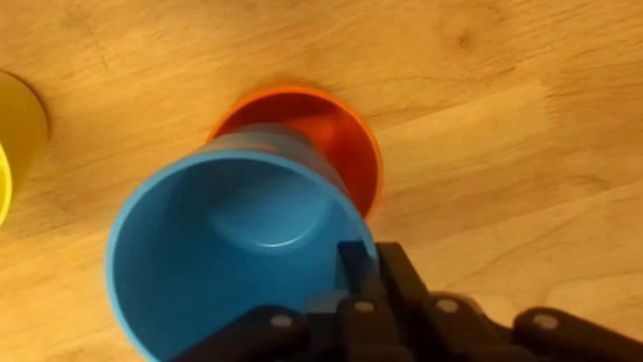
<question>Can you tell me whether the blue cup at (226,267) or the orange cup at (349,137) is closer to the camera? Use a full sentence.</question>
<answer>Between the orange cup at (349,137) and the blue cup at (226,267), the nearer to the camera turns out to be the blue cup.</answer>
<question>Can you tell me whether the point at (220,287) or the point at (534,333) is closer to the camera? Use a full sentence.</question>
<answer>Between the point at (534,333) and the point at (220,287), the nearer to the camera turns out to be the point at (534,333).</answer>
<question>Can you tell me whether the point at (237,182) or the point at (479,111) is closer to the camera? Use a full sentence.</question>
<answer>Between the point at (479,111) and the point at (237,182), the nearer to the camera turns out to be the point at (237,182).</answer>
<question>Can you tell me whether the point at (377,334) or the point at (399,21) is closer to the camera? Use a full sentence.</question>
<answer>Between the point at (399,21) and the point at (377,334), the nearer to the camera turns out to be the point at (377,334).</answer>
<question>Is it more than 20 centimetres from the camera to the point at (36,329)?</question>
<answer>yes</answer>
